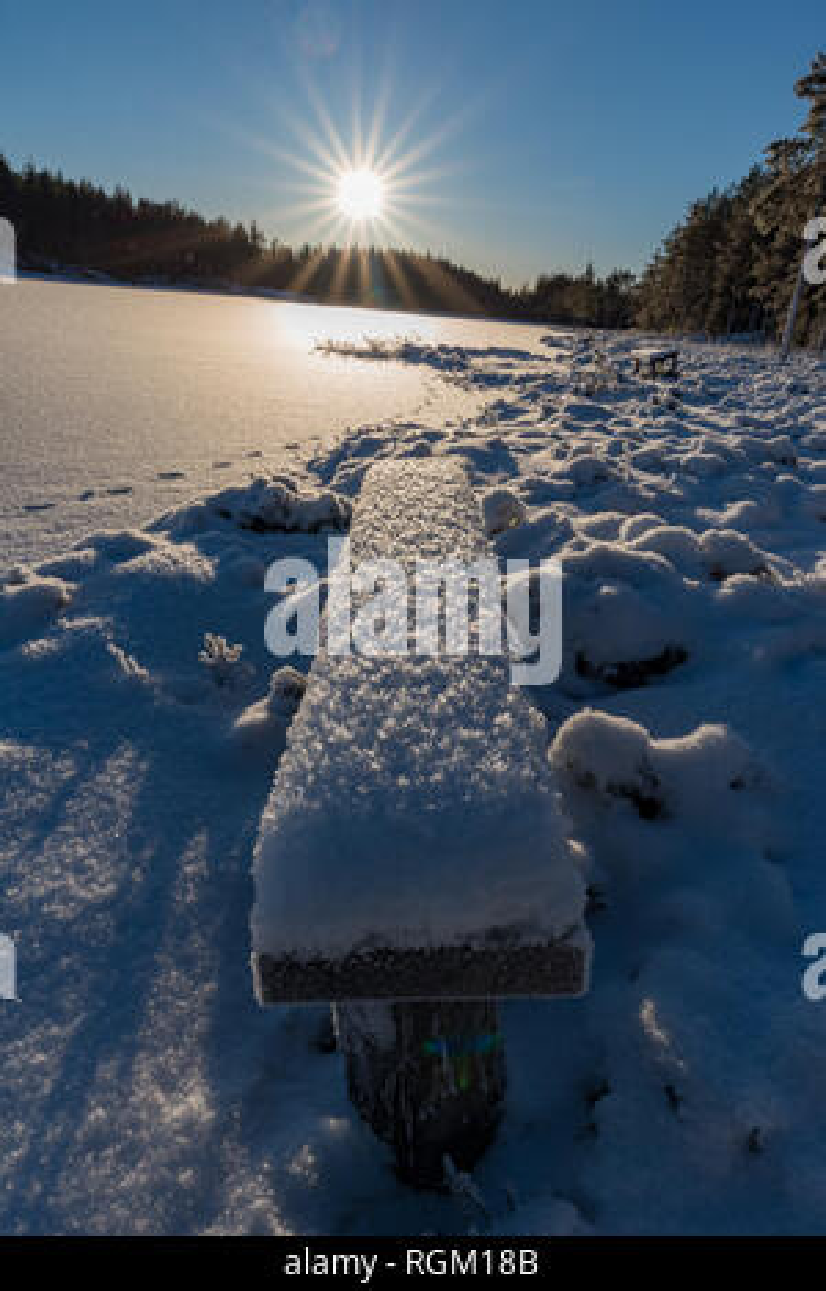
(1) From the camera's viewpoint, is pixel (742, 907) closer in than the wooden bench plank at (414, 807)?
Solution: no
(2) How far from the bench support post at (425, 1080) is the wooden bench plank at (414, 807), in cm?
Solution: 30.8
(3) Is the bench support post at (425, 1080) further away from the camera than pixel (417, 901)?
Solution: yes
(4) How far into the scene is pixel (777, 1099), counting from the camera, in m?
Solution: 0.830
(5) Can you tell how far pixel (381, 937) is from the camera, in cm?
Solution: 65.1
